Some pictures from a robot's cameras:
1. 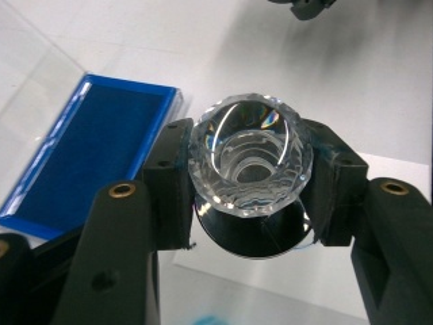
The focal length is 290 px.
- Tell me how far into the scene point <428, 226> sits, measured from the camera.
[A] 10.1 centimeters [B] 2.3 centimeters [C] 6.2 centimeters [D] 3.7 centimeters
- C
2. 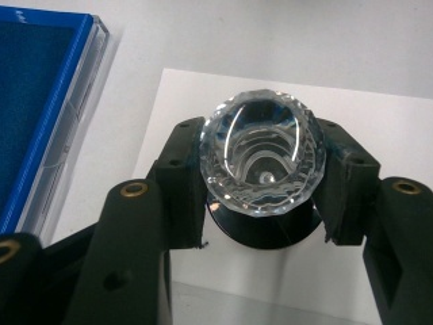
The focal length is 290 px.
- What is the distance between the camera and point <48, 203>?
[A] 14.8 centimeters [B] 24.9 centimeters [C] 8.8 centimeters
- A
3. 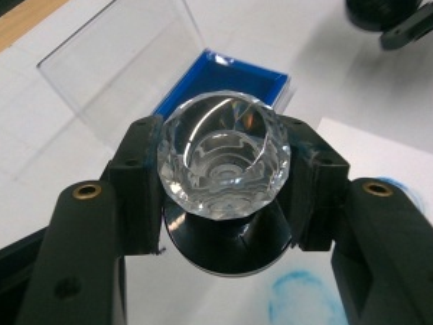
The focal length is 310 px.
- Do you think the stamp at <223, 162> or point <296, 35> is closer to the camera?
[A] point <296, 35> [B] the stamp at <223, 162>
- B
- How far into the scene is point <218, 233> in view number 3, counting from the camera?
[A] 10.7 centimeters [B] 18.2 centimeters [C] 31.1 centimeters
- A
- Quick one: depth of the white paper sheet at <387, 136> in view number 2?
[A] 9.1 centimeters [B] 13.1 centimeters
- B
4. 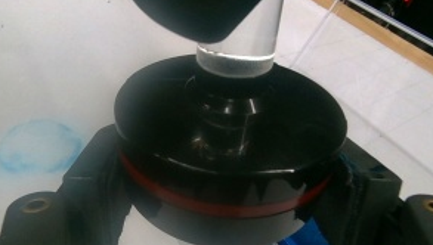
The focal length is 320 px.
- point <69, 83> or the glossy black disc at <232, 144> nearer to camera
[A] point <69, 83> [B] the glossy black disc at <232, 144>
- B
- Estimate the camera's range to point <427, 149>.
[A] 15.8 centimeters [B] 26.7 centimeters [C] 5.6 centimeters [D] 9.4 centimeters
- B
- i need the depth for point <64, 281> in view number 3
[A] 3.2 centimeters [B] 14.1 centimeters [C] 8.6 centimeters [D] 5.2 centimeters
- D
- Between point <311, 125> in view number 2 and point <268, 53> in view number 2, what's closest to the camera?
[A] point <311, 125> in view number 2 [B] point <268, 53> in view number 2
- A
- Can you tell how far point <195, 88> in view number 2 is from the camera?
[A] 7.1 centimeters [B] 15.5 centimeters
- B
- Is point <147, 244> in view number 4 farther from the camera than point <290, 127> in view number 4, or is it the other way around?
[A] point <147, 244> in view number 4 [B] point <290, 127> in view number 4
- A
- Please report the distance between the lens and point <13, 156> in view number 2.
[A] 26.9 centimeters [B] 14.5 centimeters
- B
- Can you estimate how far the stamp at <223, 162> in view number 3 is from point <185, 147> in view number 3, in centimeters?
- 1.3 centimeters.
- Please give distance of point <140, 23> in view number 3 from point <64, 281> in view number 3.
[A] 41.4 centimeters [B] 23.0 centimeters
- B
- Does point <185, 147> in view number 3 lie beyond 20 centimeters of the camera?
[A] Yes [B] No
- B
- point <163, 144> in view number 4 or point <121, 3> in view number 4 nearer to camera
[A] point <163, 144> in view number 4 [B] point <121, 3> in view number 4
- A
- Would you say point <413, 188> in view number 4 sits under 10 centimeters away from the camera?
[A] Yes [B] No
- B
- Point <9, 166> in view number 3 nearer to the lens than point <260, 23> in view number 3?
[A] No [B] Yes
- B
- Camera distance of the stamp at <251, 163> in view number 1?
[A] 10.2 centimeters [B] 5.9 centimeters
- A
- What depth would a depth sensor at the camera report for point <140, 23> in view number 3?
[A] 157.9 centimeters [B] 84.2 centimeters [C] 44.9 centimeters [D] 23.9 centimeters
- D
